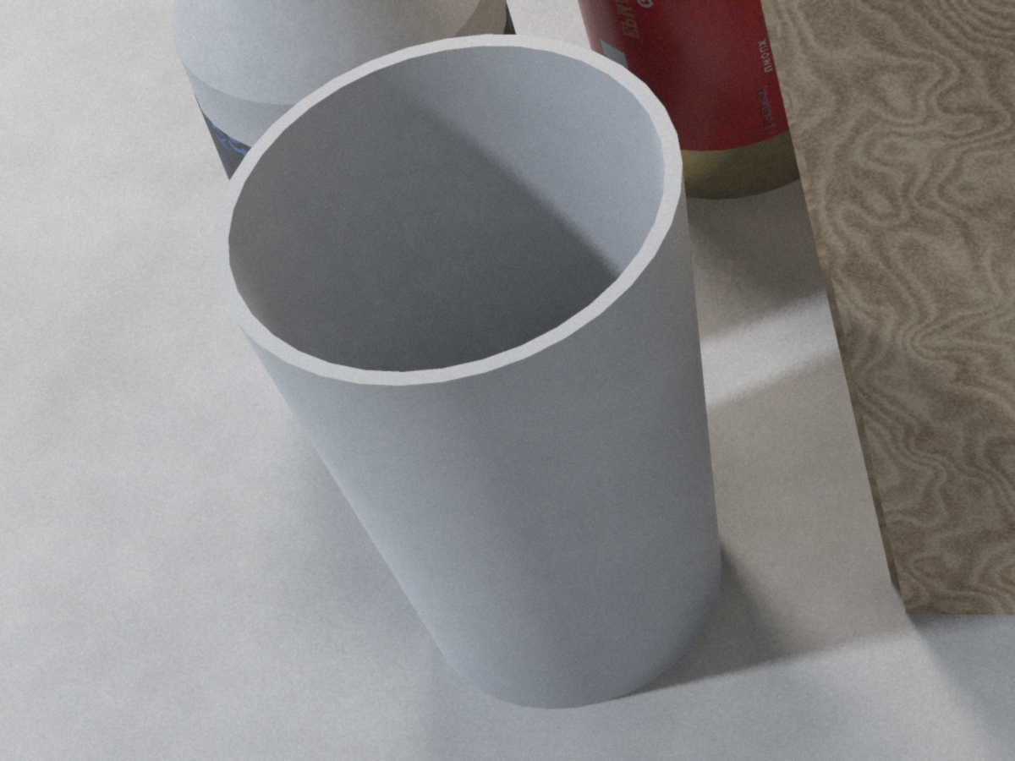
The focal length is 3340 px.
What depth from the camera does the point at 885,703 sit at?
624 millimetres

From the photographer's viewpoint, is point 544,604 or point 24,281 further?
point 24,281

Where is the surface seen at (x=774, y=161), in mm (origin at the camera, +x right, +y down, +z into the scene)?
(57, -47, 714)

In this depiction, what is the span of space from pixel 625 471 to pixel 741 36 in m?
0.134

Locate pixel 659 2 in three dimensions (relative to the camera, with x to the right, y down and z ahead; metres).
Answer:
(0.031, -0.077, 0.679)

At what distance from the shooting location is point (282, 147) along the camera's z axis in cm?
60.2

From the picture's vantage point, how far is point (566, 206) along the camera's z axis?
2.049ft

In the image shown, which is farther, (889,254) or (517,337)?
(517,337)

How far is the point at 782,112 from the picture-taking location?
0.705 meters

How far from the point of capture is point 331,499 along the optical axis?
0.689 m

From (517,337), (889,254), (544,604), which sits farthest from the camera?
(517,337)

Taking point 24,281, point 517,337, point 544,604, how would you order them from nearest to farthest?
1. point 544,604
2. point 517,337
3. point 24,281

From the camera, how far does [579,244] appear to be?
0.630 meters

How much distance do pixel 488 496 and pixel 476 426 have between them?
0.84 inches

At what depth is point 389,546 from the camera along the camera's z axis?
2.002ft

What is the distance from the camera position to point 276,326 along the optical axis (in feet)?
1.965

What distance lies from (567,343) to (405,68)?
8.0cm

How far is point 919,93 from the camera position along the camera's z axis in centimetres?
53.1

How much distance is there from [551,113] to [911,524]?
0.101m

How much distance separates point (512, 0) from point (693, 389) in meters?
0.204

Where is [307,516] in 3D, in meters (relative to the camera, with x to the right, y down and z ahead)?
(-0.041, 0.028, 0.687)

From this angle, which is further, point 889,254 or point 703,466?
point 703,466

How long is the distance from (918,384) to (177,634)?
17.3 centimetres
